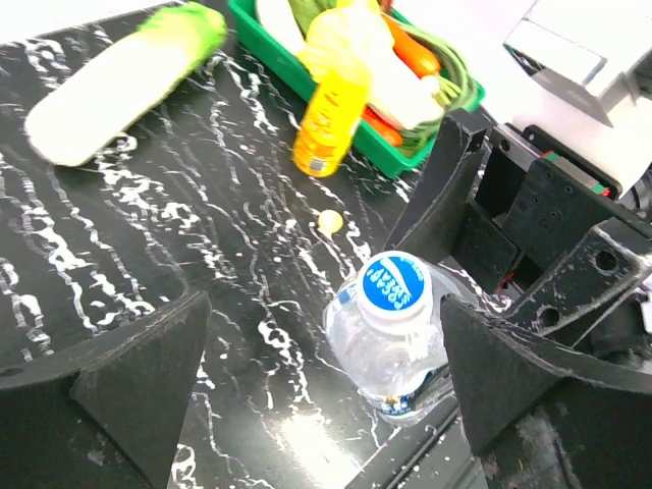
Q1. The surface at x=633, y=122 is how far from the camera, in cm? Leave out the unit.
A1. 14.4

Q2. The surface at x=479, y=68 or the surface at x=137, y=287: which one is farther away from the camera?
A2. surface at x=479, y=68

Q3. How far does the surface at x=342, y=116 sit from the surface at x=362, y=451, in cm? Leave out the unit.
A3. 39.1

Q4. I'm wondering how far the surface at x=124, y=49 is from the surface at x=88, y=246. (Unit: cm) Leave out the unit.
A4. 24.4

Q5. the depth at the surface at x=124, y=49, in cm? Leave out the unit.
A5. 48.1

